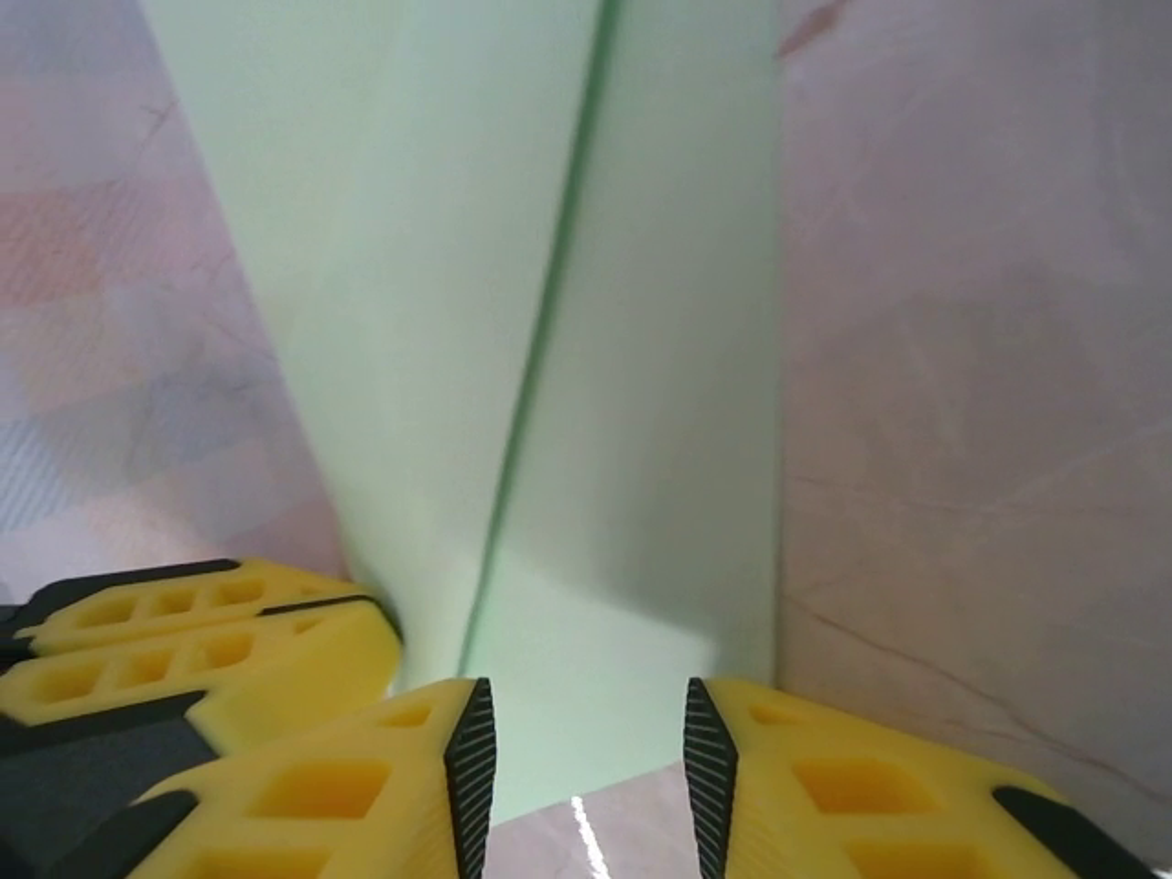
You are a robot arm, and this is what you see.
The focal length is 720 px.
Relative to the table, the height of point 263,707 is 3.3 cm.
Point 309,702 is 2.6 cm above the table.
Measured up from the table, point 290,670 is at 2.7 cm.
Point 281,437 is 0.0 cm above the table.
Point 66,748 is 5.8 cm above the table.
